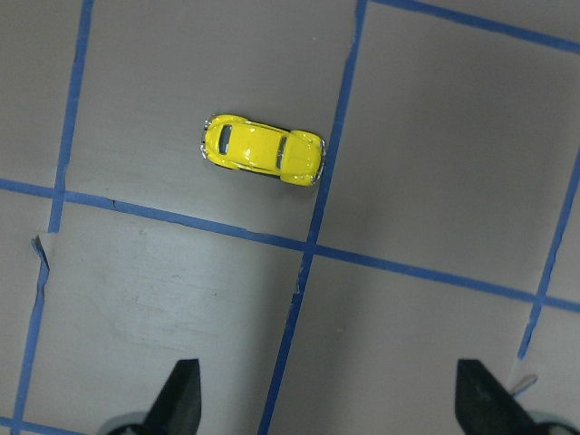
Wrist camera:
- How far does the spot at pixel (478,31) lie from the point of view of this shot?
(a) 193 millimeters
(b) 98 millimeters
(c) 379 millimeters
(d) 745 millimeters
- c
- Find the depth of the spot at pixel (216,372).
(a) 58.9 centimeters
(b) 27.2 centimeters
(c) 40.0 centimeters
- c
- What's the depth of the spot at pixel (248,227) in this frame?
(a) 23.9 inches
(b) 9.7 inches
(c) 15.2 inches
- c
